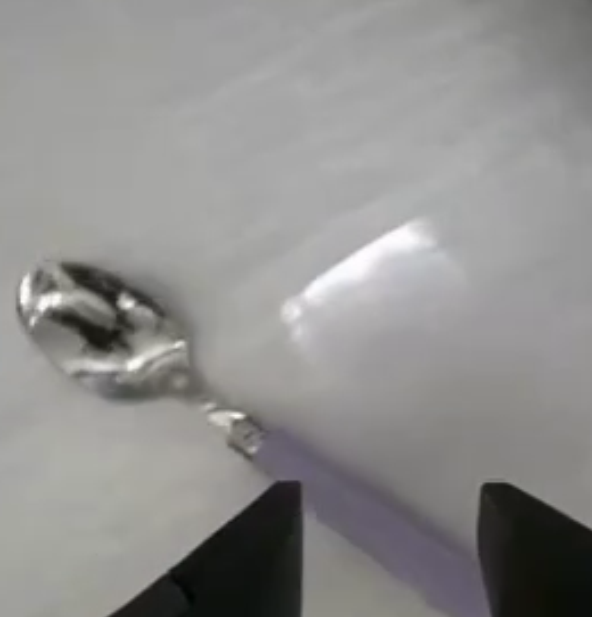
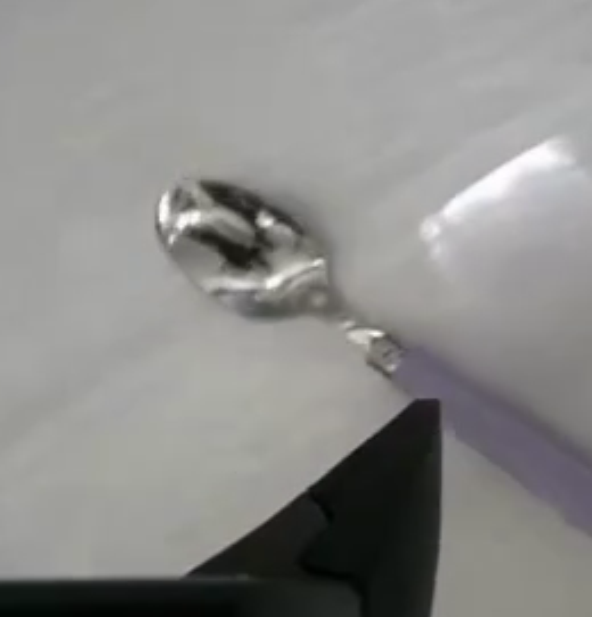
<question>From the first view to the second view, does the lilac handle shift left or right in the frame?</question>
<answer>right</answer>
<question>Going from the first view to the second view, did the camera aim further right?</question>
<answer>no</answer>
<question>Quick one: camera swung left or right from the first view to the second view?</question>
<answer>left</answer>
